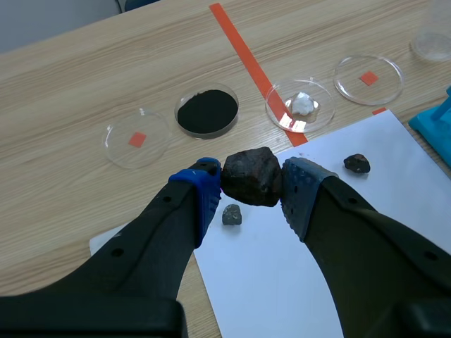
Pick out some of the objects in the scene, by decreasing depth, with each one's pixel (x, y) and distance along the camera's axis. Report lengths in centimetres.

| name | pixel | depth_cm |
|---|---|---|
| clear petri dish | [366, 79] | 38.4 |
| black powder | [208, 111] | 37.9 |
| clear petri dish | [428, 46] | 37.8 |
| clear petri dish | [140, 138] | 37.4 |
| clear plastic cup | [432, 41] | 37.2 |
| clear petri dish | [296, 105] | 36.0 |
| blue plastic stand | [434, 124] | 32.5 |
| white paper sheet | [259, 280] | 28.1 |

